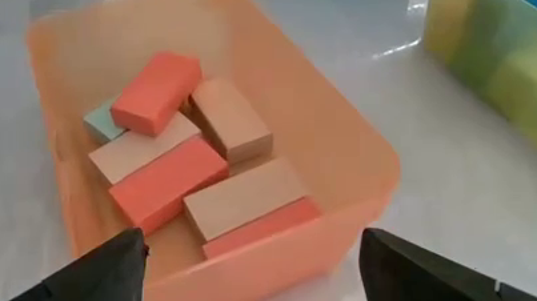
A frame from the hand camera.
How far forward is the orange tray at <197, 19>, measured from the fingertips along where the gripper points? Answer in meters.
0.196 m

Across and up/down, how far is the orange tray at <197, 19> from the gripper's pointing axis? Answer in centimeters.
left 1.7 cm and up 5.4 cm

